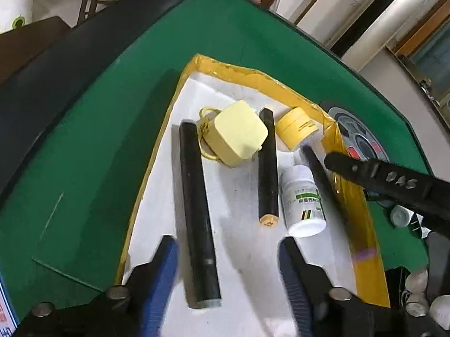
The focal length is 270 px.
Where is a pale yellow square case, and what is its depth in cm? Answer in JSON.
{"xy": [239, 139], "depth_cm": 21.7}
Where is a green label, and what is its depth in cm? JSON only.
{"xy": [303, 201], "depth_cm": 20.4}
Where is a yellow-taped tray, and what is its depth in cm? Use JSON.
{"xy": [364, 221], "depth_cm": 21.6}
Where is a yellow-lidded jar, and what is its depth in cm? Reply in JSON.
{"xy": [298, 128], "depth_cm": 25.8}
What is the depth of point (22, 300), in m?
0.096
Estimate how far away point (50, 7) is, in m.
1.275
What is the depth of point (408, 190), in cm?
12.7
